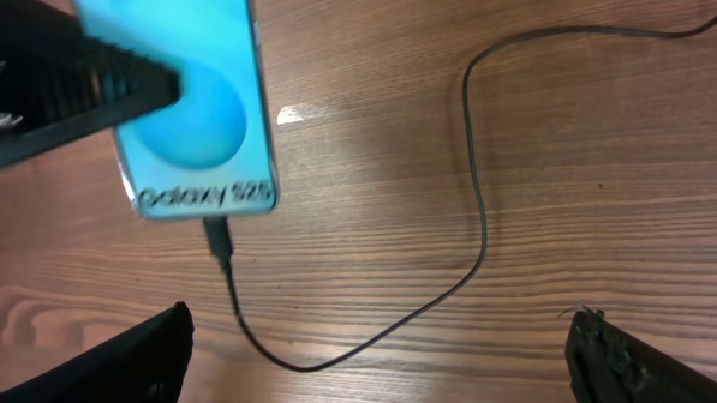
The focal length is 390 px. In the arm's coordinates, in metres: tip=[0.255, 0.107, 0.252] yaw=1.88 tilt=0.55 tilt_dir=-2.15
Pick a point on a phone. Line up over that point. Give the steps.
Phone: at (174, 14)
Where the gripper would land: (491, 223)
Gap right in the image ≈ -0.105 m
Gap up in the image ≈ 0.106 m
Image right, in the arm's axes = (cos(yaw), sin(yaw)) = (cos(1.88), sin(1.88)) = (-0.304, 0.953)
Image up, in the arm's axes = (-sin(yaw), cos(yaw)) = (-0.953, -0.304)
Move = gap right × image right + gap up × image up = -0.105 × (-0.304, 0.953) + 0.106 × (-0.953, -0.304) = (-0.069, -0.132) m
New position = tip + move = (0.255, 0.107) + (-0.069, -0.132) = (0.186, -0.025) m
Length of the move = √((-0.069)² + (-0.132)²) = 0.149 m
Already lined up (within 0.02 m)? 0.149 ≥ 0.02, so no
